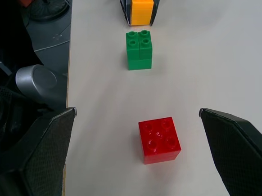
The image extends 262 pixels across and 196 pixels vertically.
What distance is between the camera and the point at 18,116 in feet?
0.97

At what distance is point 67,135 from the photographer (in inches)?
3.46

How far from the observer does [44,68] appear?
405 millimetres

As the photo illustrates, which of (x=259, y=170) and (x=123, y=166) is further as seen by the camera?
(x=123, y=166)

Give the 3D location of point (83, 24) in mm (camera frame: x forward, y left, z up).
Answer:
(298, 81, 125)

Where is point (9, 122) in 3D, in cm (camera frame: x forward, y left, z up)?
(27.8, 19.4, -3.9)

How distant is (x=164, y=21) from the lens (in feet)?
0.94

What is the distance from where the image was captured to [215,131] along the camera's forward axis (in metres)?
0.09

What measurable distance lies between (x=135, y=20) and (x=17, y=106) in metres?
0.24

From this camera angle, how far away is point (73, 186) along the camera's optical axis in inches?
6.27

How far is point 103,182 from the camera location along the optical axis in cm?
16.2

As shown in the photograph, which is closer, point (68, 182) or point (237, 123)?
point (237, 123)

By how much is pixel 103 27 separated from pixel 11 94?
19.7 centimetres

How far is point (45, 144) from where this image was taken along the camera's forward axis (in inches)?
2.48

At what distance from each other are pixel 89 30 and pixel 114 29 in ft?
0.13

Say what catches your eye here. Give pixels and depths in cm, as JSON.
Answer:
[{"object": "green cube", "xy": [142, 50], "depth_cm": 20.6}]

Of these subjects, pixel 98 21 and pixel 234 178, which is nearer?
pixel 234 178

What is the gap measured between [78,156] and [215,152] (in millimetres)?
133
